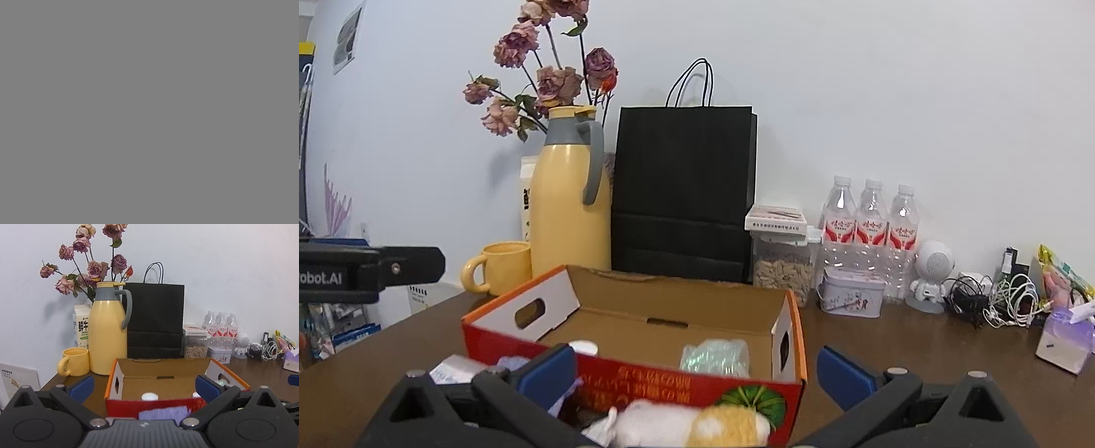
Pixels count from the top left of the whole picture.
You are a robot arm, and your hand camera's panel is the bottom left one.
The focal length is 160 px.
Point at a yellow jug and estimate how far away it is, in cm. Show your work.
Pixel: (108, 333)
Opposite edges: (104, 375), (113, 282)
Span in the image = sqrt((113 - 104)^2 + (375 - 282)^2) = 93 px
Real span: about 31.6 cm
Distance = focal length * real span / span in the image = 160 * 31.6 / 93 = 54.4 cm
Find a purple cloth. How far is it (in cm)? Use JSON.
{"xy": [163, 415], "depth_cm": 25.5}
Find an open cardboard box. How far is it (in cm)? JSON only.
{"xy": [123, 405], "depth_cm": 27.7}
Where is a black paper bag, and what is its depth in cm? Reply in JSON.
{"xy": [155, 320], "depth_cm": 64.8}
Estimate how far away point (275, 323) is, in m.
0.750
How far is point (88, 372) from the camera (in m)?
0.535
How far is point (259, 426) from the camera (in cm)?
4.6
